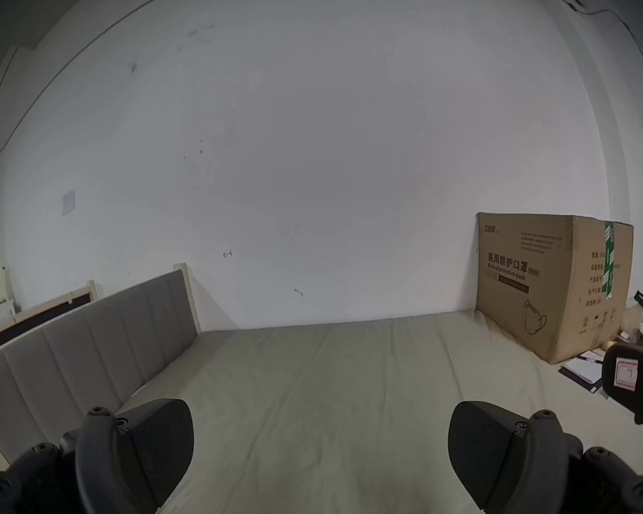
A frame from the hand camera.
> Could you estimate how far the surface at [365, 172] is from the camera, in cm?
106.6 centimeters
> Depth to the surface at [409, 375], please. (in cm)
65.2 centimeters
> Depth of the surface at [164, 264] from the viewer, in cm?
116.7 centimeters
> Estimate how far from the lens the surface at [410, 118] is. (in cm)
101.3 centimeters
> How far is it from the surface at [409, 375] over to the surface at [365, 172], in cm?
85.3 centimeters
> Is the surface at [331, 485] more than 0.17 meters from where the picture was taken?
yes
